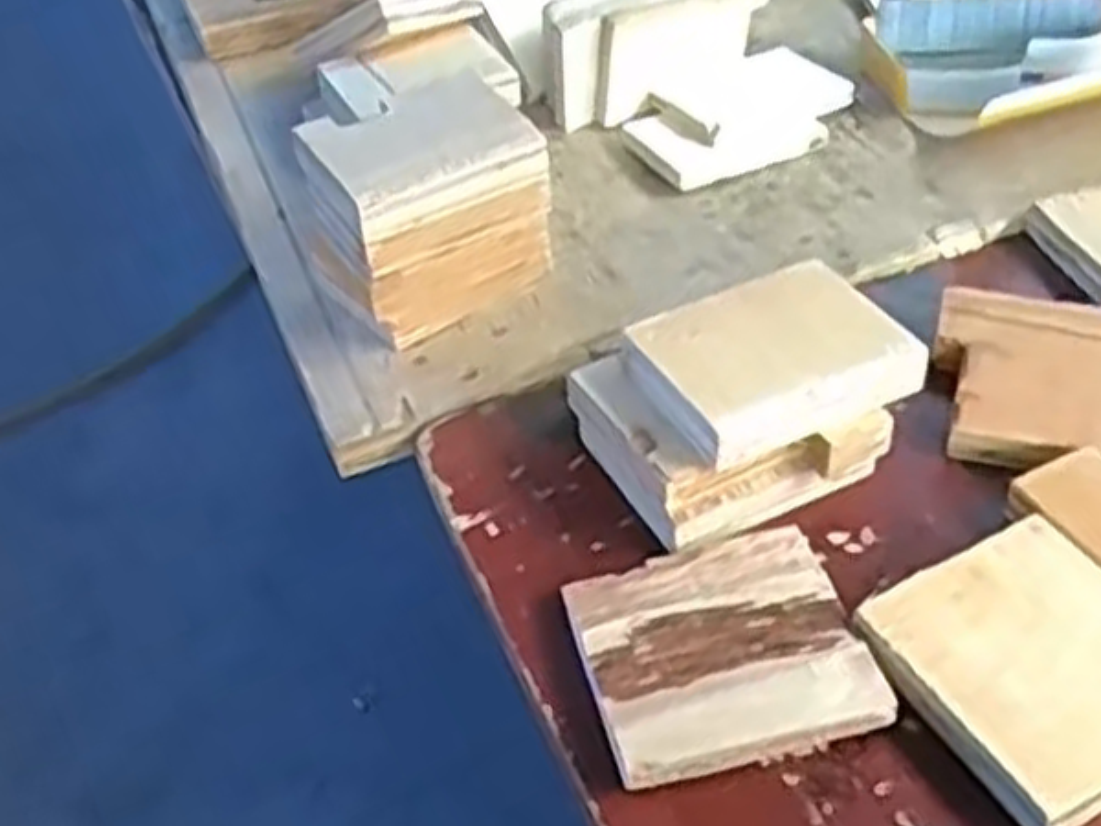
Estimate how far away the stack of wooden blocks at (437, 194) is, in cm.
60.0
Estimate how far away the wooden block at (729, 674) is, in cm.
44.6
